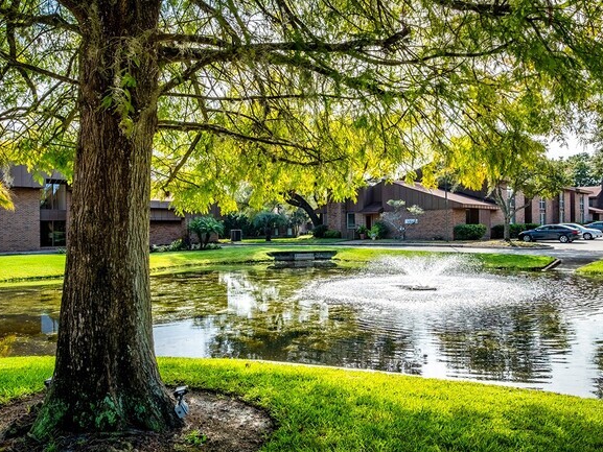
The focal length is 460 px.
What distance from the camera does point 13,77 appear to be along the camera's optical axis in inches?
235

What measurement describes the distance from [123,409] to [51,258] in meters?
23.5

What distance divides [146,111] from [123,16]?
1.07 metres

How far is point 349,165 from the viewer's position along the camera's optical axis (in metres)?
5.36

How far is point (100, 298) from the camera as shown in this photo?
3.75m

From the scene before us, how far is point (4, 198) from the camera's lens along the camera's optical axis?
19934 millimetres

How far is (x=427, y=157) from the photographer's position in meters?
5.41

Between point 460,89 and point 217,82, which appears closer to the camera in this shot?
point 460,89

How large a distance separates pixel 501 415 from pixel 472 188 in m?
2.19

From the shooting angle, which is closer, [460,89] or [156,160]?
[460,89]

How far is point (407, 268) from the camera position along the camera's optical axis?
22.0 m

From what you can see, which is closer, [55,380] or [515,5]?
[515,5]

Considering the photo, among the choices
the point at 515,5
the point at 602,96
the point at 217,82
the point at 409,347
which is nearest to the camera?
the point at 515,5

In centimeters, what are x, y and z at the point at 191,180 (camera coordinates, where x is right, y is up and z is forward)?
(-150, 63, 635)

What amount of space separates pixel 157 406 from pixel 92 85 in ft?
8.97

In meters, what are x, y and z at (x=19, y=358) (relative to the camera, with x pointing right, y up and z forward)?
(-4.35, -2.05, 7.22)

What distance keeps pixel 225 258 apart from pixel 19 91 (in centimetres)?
2274

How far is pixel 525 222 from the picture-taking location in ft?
150

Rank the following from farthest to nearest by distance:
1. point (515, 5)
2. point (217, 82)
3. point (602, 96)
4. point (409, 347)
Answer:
point (409, 347) → point (217, 82) → point (602, 96) → point (515, 5)

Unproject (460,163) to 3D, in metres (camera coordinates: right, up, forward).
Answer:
(1.56, 0.61, 4.46)

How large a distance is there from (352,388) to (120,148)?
136 inches

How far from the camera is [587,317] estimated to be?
34.5 ft

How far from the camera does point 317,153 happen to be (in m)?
5.48
